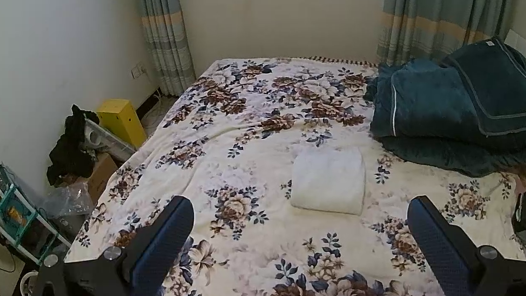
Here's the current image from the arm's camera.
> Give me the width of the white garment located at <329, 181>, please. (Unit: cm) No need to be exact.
27cm
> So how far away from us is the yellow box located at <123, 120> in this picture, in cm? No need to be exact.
150cm
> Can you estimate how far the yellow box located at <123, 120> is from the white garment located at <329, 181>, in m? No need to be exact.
1.48m
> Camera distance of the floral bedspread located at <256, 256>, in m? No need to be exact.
0.69m
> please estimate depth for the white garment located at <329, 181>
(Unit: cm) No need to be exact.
90cm
